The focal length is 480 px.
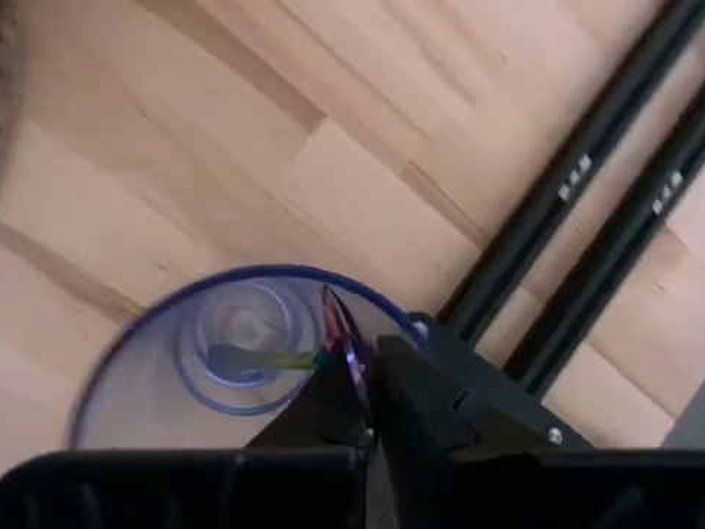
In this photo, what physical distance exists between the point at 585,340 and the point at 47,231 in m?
0.307

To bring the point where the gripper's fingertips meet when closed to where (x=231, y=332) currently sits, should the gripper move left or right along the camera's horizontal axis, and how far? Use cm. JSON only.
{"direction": "left", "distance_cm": 6.8}

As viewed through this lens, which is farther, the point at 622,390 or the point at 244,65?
the point at 622,390

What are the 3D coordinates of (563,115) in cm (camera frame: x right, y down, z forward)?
(12.5, -8.9, 28.9)

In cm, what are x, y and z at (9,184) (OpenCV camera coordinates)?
(-15.8, -3.7, 21.0)

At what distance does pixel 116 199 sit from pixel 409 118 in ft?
0.514

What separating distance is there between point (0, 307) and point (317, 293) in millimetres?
152

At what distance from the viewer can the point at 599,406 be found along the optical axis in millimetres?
309

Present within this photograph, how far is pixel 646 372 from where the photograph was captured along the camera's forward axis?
318mm

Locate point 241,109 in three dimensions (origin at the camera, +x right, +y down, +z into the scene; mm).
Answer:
(-56, -78, 237)

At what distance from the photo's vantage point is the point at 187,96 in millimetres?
229

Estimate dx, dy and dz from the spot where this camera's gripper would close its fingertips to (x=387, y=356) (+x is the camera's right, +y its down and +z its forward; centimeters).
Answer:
(0.1, -0.2, -1.8)

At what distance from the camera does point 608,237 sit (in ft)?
0.963

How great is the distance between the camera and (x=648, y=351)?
0.316 m

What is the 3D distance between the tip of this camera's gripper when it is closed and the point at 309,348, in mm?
151

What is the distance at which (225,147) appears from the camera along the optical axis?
0.776 ft

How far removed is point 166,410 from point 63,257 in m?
0.091

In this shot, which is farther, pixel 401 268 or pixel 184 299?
pixel 401 268

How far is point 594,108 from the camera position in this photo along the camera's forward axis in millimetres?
290

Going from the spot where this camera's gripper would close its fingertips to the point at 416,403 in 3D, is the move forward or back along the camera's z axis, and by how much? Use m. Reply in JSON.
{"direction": "back", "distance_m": 0.037}

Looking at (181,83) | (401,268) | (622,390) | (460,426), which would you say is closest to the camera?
(460,426)

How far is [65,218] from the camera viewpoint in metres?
0.218

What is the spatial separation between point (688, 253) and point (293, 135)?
0.268 m

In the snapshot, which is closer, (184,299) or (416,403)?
(416,403)

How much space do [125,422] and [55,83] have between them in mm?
167

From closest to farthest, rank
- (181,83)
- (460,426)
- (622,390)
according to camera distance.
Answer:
(460,426)
(181,83)
(622,390)

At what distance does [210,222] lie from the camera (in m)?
0.237
